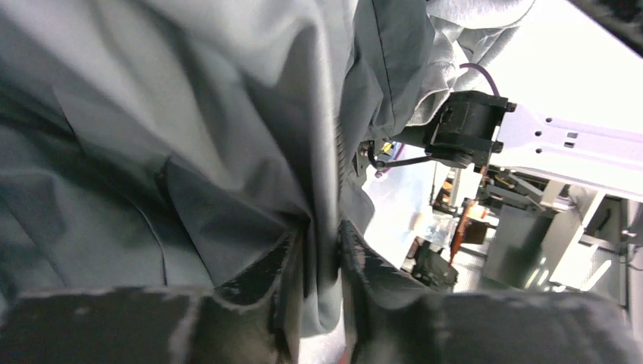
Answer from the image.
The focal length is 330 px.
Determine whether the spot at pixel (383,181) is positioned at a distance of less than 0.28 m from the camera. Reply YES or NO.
NO
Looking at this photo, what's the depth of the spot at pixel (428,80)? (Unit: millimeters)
345
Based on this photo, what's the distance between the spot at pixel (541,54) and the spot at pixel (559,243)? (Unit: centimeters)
60.1
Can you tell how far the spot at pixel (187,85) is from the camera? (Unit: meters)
0.133
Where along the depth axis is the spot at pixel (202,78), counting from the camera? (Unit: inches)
5.2
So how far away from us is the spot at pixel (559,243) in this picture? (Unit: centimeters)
93.1
